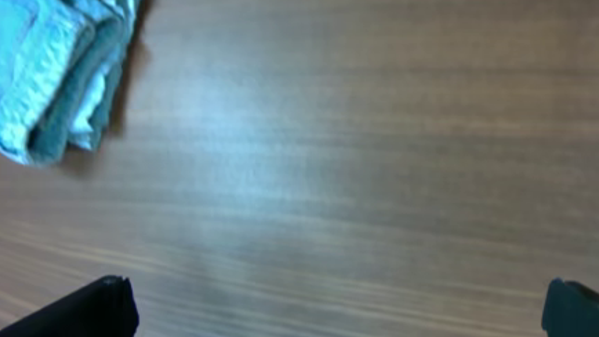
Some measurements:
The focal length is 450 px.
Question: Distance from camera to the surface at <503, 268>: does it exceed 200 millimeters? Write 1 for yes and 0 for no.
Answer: 1

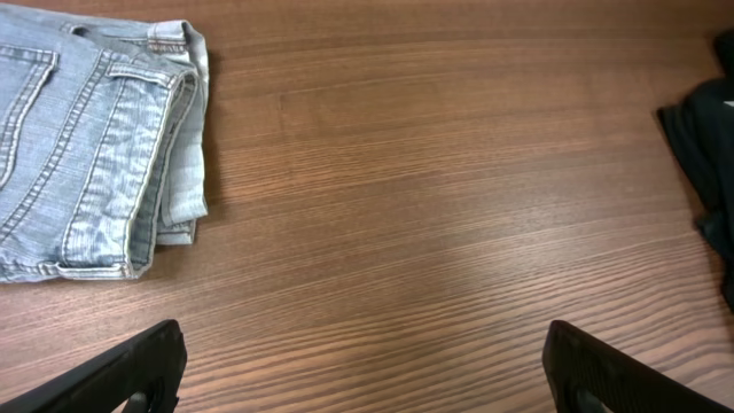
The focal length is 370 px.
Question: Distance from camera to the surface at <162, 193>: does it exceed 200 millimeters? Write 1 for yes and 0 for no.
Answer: 1

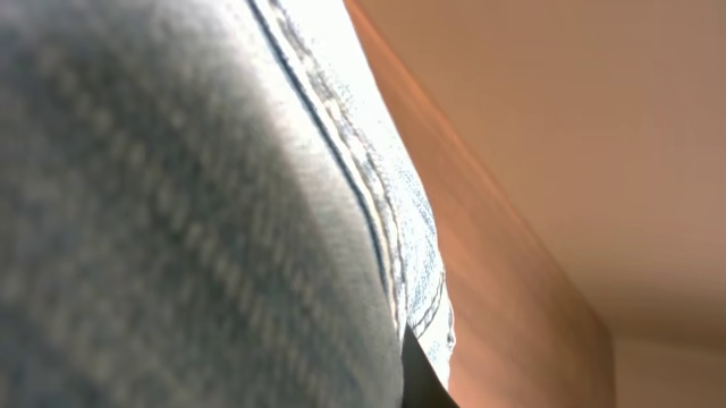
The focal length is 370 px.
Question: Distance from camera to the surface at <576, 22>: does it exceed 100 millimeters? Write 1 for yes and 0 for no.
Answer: 1

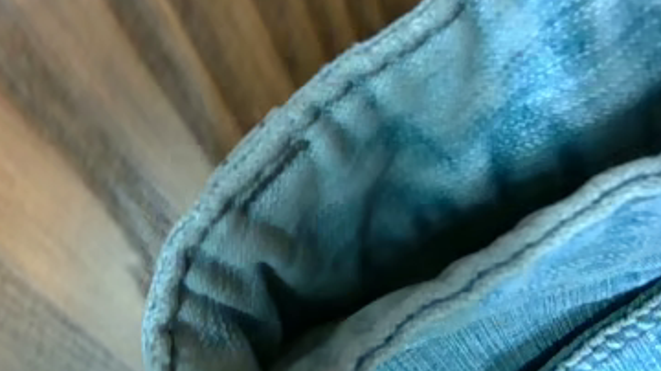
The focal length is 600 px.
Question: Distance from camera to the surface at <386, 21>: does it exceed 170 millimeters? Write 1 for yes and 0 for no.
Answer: 0

